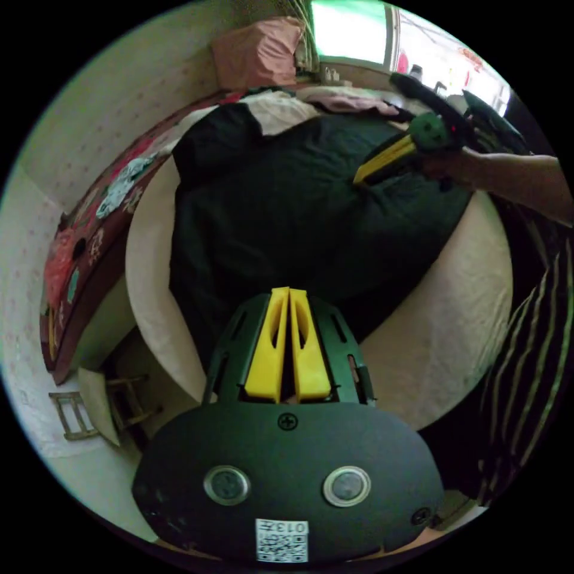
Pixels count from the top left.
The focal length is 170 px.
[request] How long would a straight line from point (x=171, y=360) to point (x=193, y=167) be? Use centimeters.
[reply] Just about 37.6 centimeters.
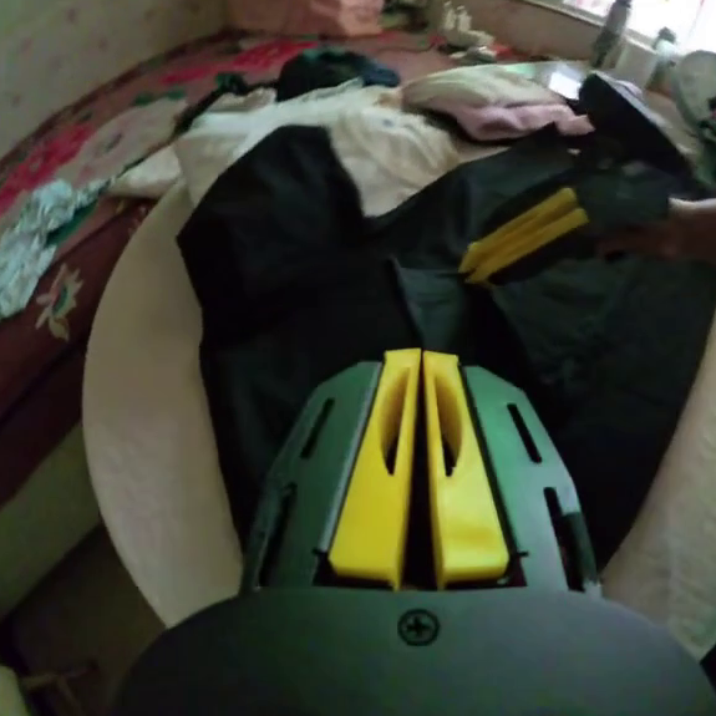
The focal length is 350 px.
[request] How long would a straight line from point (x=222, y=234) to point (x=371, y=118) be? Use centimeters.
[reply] Just about 29.0 centimeters.
